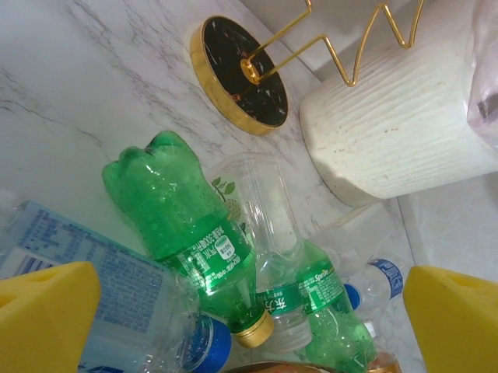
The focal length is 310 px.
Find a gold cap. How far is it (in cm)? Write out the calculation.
Pixel: (251, 337)
Opposite edges: (240, 344), (271, 320)
Size in pixels = √((271 − 240)² + (344 − 320)²) = 39 px
Physical size ≈ 2.8 cm
Depth = focal length × physical size / size in pixels = 310 × 2.8 / 39 = 22.3 cm
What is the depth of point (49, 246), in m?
0.12
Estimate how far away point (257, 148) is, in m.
0.37
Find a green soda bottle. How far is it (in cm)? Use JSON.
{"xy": [158, 186], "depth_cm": 19.0}
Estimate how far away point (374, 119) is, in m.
0.39
